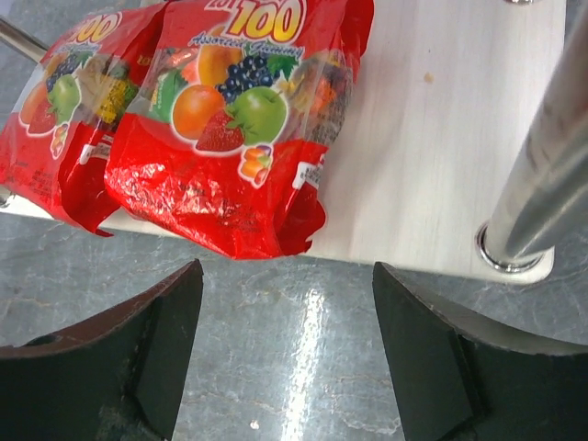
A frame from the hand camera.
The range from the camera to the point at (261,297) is 302 mm.
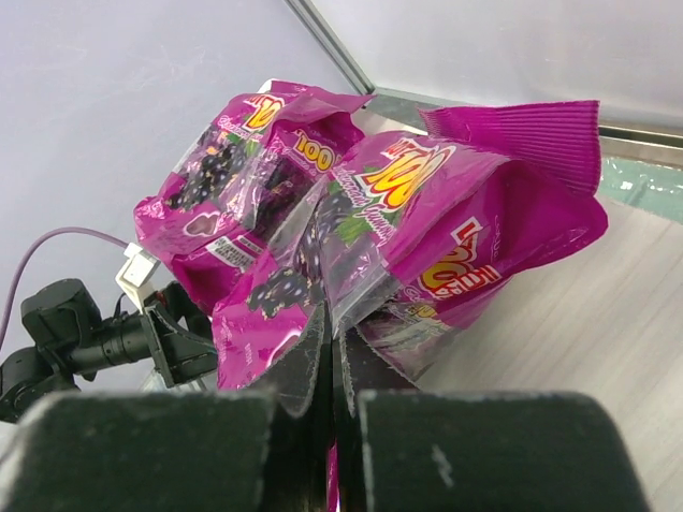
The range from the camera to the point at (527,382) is 176 mm.
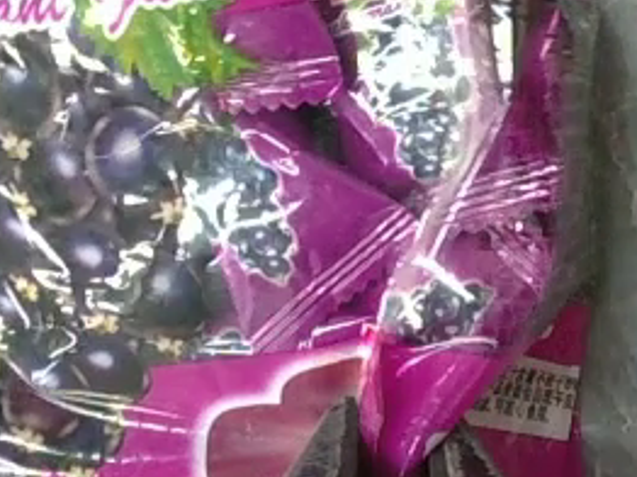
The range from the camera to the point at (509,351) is 127 mm.
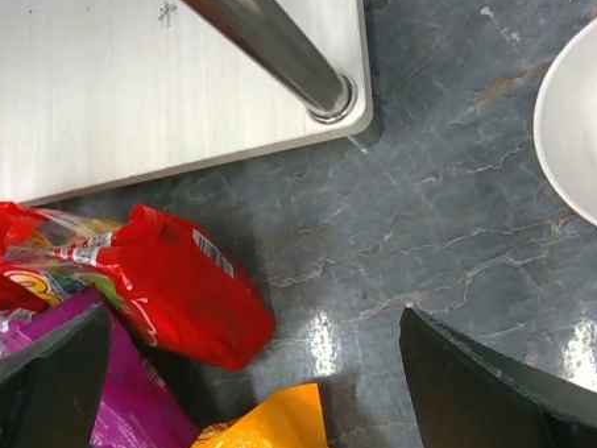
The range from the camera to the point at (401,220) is 331 mm.
